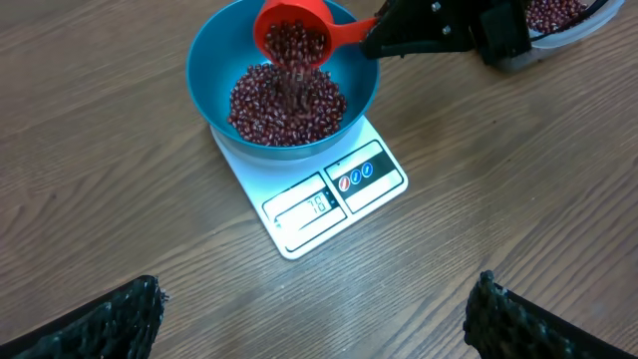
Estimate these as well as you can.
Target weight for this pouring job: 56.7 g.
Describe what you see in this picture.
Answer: A black gripper tips a red scoop of small dark red beans into a blue bowl on a white digital scale, on a wooden table, with another container of beans at the top right.
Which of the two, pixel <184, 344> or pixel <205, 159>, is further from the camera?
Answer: pixel <205, 159>
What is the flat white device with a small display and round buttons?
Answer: A digital kitchen scale
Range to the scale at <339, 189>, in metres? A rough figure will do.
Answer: 0.33 m
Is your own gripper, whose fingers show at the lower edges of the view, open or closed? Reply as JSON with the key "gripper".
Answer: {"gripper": "open"}
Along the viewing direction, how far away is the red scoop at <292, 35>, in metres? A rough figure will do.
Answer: 0.25 m
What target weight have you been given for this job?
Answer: 56.7 g
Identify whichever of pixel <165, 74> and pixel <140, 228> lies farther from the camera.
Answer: pixel <165, 74>
